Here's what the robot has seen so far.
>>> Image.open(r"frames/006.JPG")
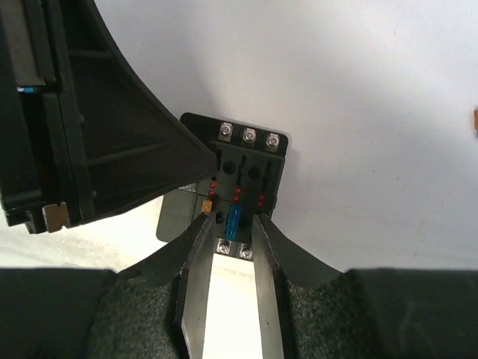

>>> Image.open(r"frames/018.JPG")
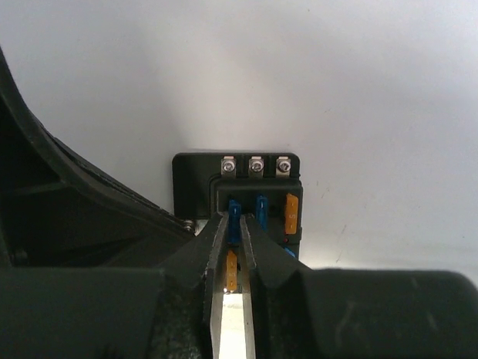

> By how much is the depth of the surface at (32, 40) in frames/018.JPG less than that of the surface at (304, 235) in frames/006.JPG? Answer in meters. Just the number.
0.047
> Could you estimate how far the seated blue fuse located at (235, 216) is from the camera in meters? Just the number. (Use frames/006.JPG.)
0.175
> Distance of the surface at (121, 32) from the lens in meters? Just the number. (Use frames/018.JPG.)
0.152
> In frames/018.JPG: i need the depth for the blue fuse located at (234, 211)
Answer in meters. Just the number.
0.151
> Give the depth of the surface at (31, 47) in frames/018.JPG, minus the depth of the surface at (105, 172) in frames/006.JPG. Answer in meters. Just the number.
0.043
